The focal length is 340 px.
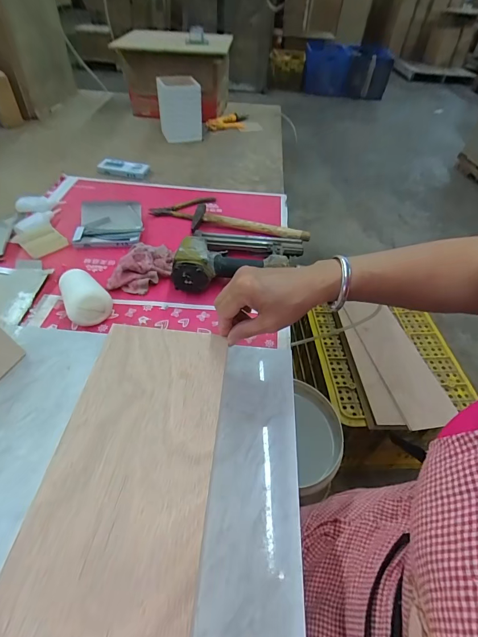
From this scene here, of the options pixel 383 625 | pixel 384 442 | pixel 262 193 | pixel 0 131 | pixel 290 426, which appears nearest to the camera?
pixel 383 625

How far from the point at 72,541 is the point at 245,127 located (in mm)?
1261

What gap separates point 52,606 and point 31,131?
124.3 cm

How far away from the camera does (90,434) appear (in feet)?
1.045

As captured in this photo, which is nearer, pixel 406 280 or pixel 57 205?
pixel 406 280

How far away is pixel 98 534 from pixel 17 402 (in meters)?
0.230

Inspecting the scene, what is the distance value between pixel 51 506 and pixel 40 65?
1.359 metres

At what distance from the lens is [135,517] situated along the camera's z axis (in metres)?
0.276

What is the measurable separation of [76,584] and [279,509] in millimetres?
194

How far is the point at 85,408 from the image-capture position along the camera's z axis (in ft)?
1.104

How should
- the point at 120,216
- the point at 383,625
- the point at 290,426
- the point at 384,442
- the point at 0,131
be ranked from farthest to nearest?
the point at 0,131 > the point at 384,442 > the point at 120,216 > the point at 290,426 > the point at 383,625

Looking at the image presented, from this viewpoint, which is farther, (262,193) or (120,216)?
(262,193)

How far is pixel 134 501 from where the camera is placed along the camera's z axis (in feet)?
0.931

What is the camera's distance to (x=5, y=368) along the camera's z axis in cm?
44.1

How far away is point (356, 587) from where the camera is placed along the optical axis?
0.336m

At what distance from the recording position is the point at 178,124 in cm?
102.5

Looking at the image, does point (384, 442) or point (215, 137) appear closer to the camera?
point (384, 442)

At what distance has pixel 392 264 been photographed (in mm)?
368

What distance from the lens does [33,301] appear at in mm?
564

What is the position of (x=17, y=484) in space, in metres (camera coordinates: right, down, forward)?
(-0.232, 0.174, 0.358)

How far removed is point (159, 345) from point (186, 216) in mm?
441

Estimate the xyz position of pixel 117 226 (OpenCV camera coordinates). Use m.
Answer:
(-0.253, -0.191, 0.711)

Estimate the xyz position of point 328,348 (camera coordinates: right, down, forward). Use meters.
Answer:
(0.265, 0.089, 1.017)
